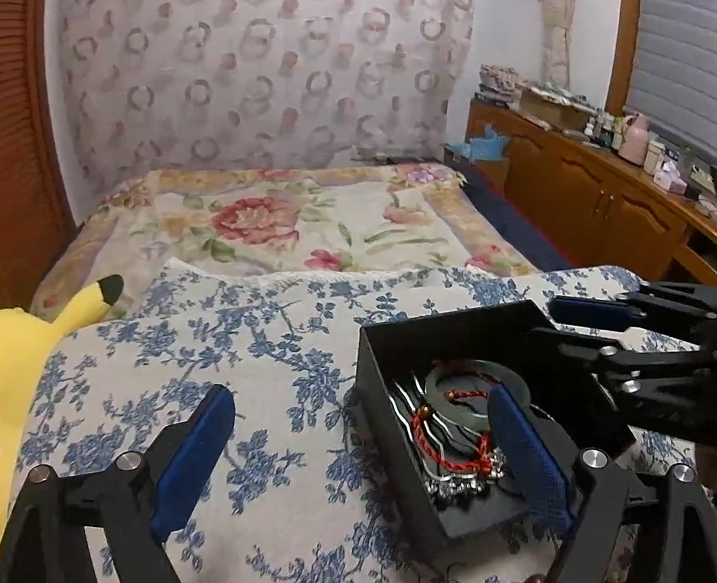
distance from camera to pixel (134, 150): 1.57 m
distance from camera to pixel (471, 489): 0.17 m
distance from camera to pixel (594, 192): 1.25 m
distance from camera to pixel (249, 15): 1.33 m
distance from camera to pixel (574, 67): 1.50 m
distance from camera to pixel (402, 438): 0.15 m
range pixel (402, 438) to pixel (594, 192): 1.57 m
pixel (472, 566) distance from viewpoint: 0.14 m
